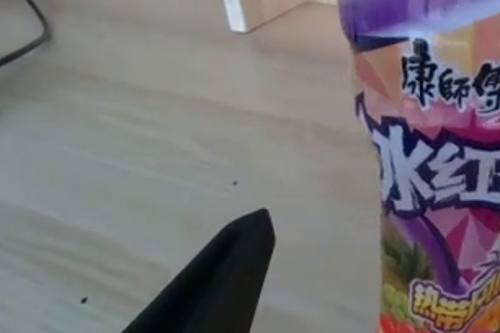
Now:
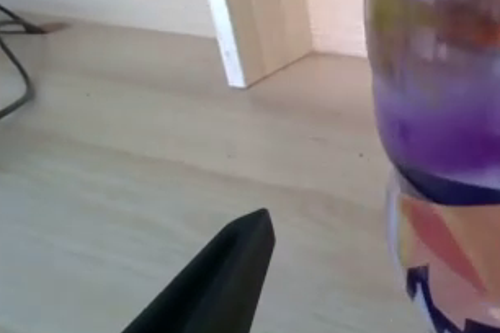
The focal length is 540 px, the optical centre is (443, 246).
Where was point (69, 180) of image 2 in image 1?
[93, 109]
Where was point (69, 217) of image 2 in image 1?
[97, 139]
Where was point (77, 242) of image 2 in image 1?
[106, 158]
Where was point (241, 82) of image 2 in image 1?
[242, 27]
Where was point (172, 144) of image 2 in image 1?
[182, 80]
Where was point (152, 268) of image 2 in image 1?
[172, 179]
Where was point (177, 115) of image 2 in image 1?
[185, 55]
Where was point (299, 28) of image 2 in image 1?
out of view
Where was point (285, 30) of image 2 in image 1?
out of view
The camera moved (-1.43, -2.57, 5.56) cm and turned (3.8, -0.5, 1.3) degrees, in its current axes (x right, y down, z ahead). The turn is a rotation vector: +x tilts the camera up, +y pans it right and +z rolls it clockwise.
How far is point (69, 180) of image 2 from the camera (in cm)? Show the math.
In image 1: (93, 109)
Lens distortion: small
With the camera's turn undone = (93, 109) rotated by (-3.8, 0.5, -1.3) degrees = (102, 155)
Shift in x = 102 - 69 = 33 px
Pixels from centre = 102 - 443 = -341 px
Depth = (focal length * move right - pixels from centre * move ahead) / shift = (540 * (-1.43) - (-341) * 5.56) / 33 = (-772.2 - (-1895.96)) / 33 = 1123.76 / 33 = 34.1 cm
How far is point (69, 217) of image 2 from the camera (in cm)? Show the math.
In image 1: (97, 139)
Lens distortion: small
With the camera's turn undone = (97, 139) rotated by (-3.8, 0.5, -1.3) degrees = (105, 184)
Shift in x = 105 - 69 = 36 px
Pixels from centre = 105 - 443 = -338 px
Depth = (focal length * move right - pixels from centre * move ahead) / shift = (540 * (-1.43) - (-338) * 5.56) / 36 = (-772.2 - (-1879.28)) / 36 = 1107.08 / 36 = 30.8 cm
